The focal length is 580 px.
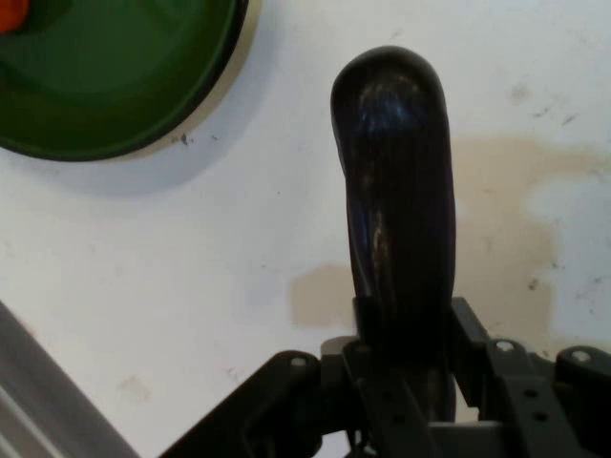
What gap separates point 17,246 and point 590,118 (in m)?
0.35

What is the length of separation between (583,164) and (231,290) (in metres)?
0.21

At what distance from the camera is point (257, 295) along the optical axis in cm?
35.6

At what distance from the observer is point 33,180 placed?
0.37 metres

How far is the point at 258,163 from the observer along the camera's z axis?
327mm

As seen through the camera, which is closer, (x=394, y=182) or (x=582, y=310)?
(x=394, y=182)

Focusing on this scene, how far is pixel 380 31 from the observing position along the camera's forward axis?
0.945 ft

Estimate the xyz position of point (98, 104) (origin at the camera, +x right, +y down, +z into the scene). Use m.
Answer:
(-0.118, -0.071, 0.331)

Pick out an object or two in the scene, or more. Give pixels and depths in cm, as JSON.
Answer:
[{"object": "eggplant", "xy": [396, 192], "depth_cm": 16.1}]

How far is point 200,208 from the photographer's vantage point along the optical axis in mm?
346

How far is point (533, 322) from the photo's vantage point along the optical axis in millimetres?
319

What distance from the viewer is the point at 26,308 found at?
1.326 ft

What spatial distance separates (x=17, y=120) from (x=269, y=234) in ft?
0.52

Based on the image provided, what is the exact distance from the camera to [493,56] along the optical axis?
10.99 inches

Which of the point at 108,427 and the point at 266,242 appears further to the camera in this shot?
the point at 108,427

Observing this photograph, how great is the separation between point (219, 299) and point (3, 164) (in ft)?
0.53

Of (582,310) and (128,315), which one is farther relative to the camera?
(128,315)

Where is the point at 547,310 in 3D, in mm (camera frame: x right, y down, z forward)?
(130, 45, 314)
